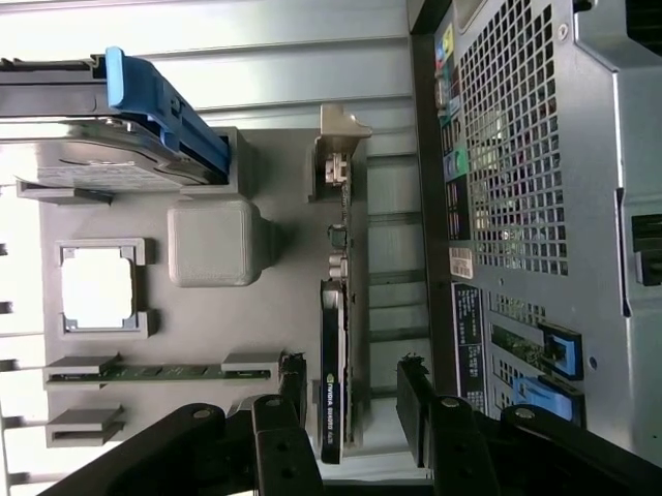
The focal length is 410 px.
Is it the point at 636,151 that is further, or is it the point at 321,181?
the point at 321,181

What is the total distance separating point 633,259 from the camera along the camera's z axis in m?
0.11

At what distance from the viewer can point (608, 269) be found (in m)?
0.12

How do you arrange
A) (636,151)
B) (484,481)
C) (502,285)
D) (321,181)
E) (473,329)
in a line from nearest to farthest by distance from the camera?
(484,481) → (636,151) → (502,285) → (321,181) → (473,329)

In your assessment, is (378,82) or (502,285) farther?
(378,82)

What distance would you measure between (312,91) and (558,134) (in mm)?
179

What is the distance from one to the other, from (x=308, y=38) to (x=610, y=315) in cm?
24.5

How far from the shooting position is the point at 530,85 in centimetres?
15.1

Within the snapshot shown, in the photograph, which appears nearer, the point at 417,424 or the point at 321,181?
the point at 417,424

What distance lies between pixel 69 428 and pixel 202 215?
206mm

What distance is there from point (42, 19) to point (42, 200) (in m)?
0.13

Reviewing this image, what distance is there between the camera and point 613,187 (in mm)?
112

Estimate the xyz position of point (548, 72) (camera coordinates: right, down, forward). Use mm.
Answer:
(75, -62, 139)

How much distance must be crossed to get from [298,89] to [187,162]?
0.12 meters

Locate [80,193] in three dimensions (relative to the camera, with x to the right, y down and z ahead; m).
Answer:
(-0.146, -0.035, 0.236)

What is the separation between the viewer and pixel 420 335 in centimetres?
28.1

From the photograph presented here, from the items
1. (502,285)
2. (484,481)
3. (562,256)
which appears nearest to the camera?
(484,481)

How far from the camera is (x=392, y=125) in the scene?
0.903ft

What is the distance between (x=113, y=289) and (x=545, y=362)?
24.2cm

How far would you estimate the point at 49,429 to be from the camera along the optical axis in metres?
0.25

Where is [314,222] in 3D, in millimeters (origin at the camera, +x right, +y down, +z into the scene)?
(-10, -20, 272)

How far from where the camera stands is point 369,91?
0.27m

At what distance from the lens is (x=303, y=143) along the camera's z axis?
26.9 centimetres
